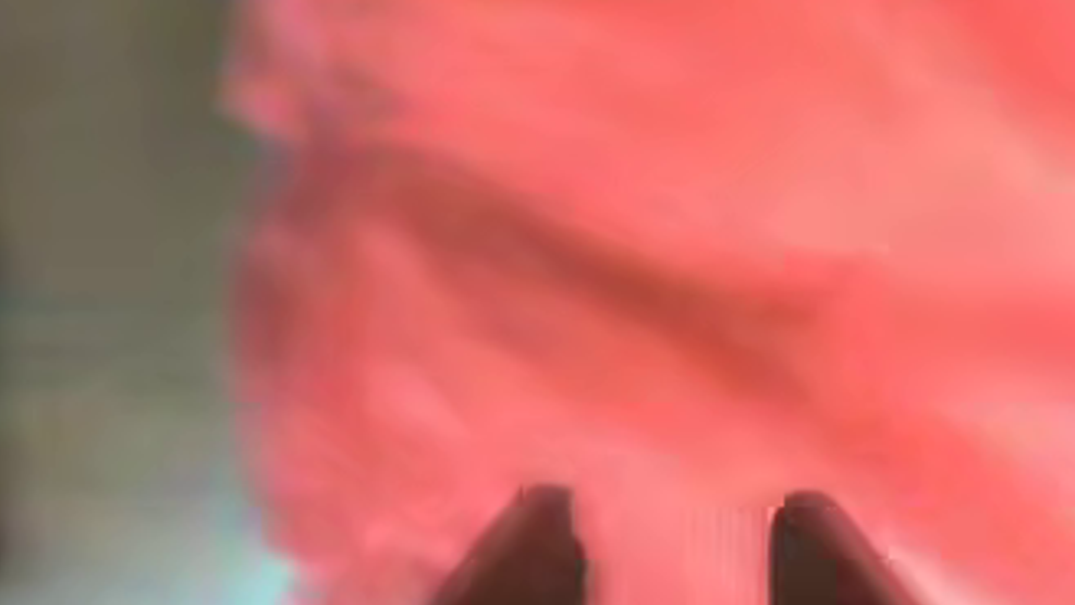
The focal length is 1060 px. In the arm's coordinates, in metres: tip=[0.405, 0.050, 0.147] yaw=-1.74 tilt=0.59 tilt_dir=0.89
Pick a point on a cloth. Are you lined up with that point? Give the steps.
Cloth: at (1066, 181)
Going straight down, the gripper lands at: (1034, 220)
Gap right in the image ≈ 0.007 m
Gap up in the image ≈ 0.009 m
Image right, in the arm's axes = (cos(yaw), sin(yaw)) = (cos(-1.74), sin(-1.74)) = (-0.168, -0.986)
Image up, in the arm's axes = (-sin(yaw), cos(yaw)) = (0.986, -0.168)
Move = gap right × image right + gap up × image up = 0.007 × (-0.168, -0.986) + 0.009 × (0.986, -0.168) = (0.008, -0.008) m
New position = tip + move = (0.405, 0.050) + (0.008, -0.008) = (0.413, 0.042) m
Length of the move = √(0.008² + (-0.008)²) = 0.011 m
Lined up (within 0.02 m)? 0.011 < 0.02, so yes
